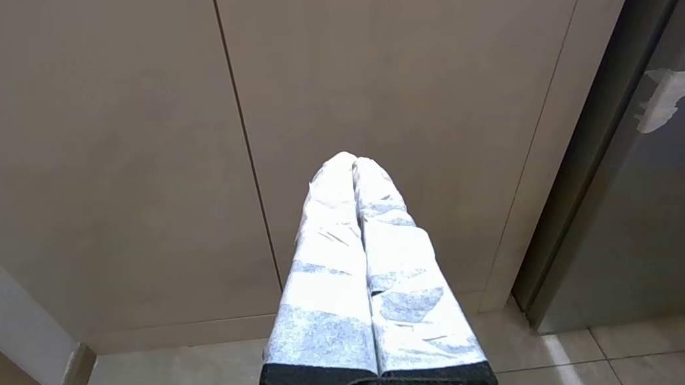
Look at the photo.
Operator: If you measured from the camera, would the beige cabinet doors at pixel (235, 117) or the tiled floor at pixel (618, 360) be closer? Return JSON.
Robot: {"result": "beige cabinet doors"}
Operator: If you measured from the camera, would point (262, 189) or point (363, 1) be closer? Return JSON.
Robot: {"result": "point (363, 1)"}
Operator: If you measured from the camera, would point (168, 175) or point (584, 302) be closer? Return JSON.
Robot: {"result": "point (168, 175)"}
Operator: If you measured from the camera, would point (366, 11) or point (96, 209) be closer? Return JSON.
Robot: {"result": "point (366, 11)"}
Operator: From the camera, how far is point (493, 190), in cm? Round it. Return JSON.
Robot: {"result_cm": 79}
